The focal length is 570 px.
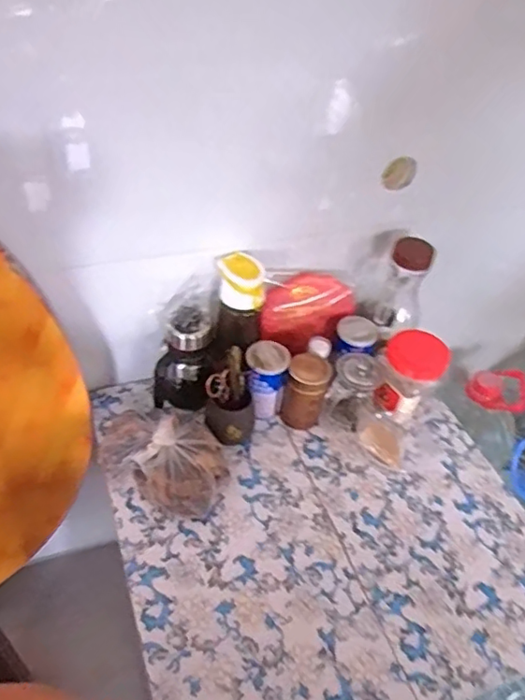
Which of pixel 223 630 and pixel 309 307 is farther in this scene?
pixel 309 307

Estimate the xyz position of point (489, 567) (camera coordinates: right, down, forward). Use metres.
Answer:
(0.316, 0.304, 0.803)

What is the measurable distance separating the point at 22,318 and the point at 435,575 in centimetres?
66.0

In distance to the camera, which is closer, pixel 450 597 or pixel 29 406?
pixel 450 597

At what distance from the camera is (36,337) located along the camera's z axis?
2.559ft

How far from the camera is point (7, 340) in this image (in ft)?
2.522

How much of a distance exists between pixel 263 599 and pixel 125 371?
439 millimetres

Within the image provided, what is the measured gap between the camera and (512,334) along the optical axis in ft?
4.285

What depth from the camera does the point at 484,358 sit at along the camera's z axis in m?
1.322

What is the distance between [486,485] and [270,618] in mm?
401

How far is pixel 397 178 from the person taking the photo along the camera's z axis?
889 millimetres

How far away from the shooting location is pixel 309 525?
2.710 feet

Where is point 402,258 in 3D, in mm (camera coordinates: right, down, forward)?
(219, -143, 907)

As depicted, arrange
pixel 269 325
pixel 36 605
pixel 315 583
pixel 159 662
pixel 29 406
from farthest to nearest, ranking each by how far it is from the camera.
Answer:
1. pixel 36 605
2. pixel 269 325
3. pixel 29 406
4. pixel 315 583
5. pixel 159 662

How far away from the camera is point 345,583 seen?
2.523ft

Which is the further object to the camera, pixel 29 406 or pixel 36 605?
pixel 36 605

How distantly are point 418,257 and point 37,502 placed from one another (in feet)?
2.487

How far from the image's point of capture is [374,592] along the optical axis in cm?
76.5

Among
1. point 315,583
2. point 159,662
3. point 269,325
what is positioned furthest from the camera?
point 269,325

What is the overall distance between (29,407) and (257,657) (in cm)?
47.6

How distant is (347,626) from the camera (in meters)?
0.728

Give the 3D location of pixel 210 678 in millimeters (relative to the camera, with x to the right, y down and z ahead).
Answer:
(-63, 392, 675)

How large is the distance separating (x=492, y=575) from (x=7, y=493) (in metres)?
0.763
